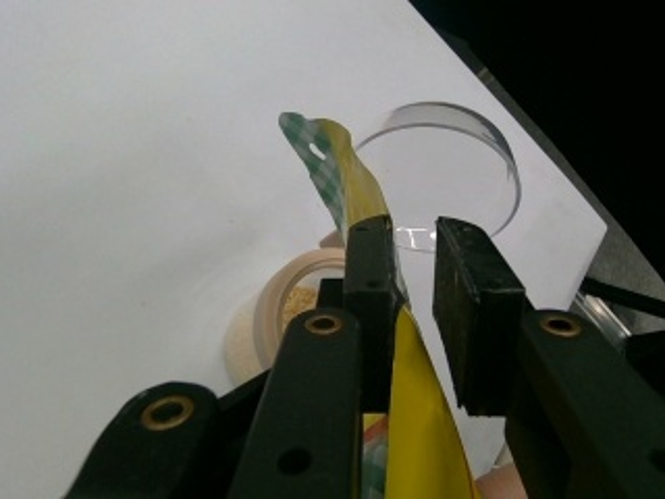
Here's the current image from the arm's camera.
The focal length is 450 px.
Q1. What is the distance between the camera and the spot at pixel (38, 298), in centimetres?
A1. Approximately 25.9 cm.

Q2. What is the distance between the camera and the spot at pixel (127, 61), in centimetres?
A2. Approximately 32.3 cm.

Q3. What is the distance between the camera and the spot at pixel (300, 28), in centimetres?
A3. Approximately 39.2 cm.

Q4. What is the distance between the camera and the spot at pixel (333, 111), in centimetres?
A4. Approximately 37.8 cm.

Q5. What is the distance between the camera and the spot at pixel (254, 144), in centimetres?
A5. Approximately 34.0 cm.

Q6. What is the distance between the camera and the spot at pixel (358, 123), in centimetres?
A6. Approximately 38.4 cm.

